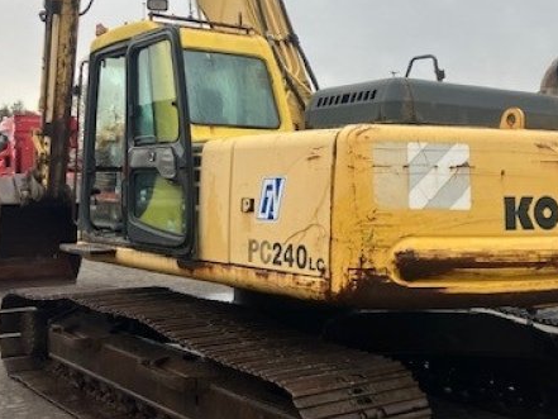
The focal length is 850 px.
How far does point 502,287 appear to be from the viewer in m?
3.70

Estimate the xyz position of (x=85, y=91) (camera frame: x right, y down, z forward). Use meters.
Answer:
(-1.33, -0.81, 5.95)

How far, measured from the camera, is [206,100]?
519cm

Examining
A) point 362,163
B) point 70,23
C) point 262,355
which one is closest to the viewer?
point 362,163

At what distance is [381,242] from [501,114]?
1.22 m

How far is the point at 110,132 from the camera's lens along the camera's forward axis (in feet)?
18.8

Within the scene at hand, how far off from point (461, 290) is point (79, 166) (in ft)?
11.4

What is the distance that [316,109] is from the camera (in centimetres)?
457

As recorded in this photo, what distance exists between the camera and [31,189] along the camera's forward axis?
9.50 m

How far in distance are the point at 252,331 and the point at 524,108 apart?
6.19 ft

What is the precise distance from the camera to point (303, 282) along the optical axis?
372cm

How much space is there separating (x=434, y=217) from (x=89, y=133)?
122 inches

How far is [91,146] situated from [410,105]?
106 inches

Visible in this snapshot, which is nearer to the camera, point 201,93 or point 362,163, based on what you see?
point 362,163

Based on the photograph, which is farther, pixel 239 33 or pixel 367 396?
pixel 239 33

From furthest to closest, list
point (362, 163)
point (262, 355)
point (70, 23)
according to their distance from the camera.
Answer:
point (70, 23) > point (262, 355) > point (362, 163)

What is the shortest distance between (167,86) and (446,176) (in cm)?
199

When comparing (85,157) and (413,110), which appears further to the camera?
(85,157)

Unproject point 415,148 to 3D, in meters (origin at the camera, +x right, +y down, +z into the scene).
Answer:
(0.58, -0.26, 3.60)

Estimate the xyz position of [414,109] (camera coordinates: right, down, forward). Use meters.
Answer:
(0.65, -0.48, 4.07)

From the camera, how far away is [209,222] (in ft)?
14.6

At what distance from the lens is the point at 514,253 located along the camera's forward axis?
3.69 metres

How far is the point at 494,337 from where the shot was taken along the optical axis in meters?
4.82
